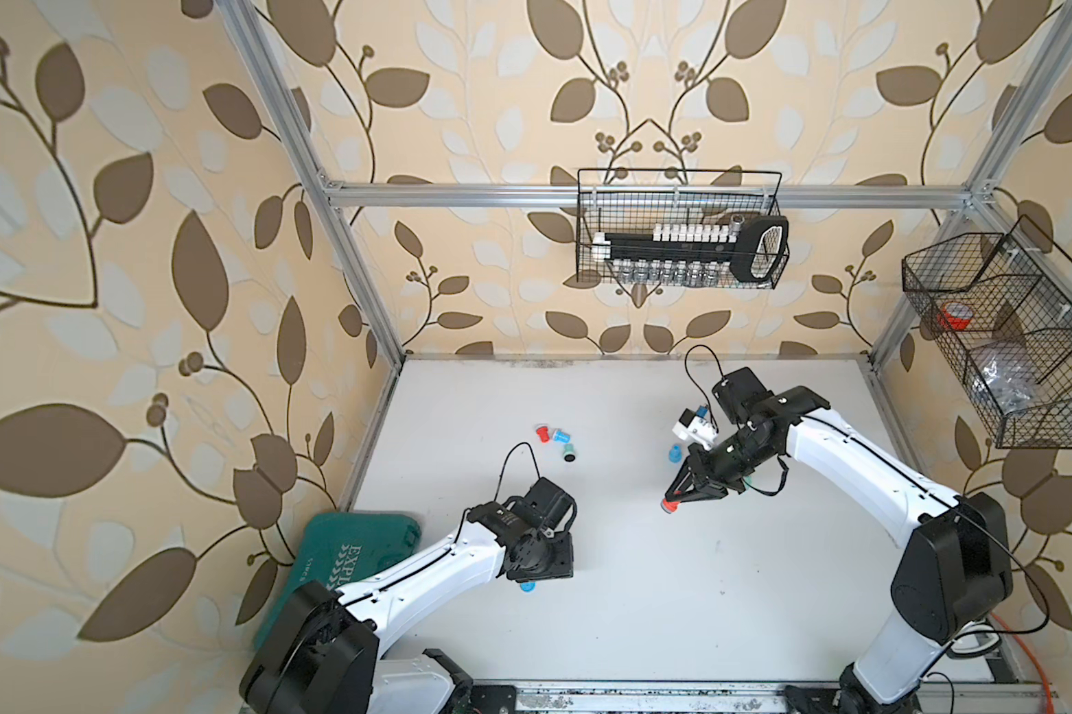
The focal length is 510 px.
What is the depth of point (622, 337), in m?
1.226
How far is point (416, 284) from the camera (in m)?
1.104
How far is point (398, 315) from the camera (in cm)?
117.3
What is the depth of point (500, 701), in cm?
76.1
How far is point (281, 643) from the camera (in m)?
0.436
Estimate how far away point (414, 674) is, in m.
0.583
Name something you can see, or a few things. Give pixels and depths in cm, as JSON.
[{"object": "socket rail tool black", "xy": [756, 246], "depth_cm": 84.5}]
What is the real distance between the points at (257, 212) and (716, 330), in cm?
91.8
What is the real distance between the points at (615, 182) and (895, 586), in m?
0.780
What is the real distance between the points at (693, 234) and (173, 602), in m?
0.897
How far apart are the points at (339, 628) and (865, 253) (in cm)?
110.5
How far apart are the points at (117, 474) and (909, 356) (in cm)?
138.7
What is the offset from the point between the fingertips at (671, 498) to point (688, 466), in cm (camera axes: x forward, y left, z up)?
-3.4, -2.2, 5.5
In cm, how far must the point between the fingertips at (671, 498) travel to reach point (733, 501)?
9.6
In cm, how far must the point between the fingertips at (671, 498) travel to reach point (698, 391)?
17.8
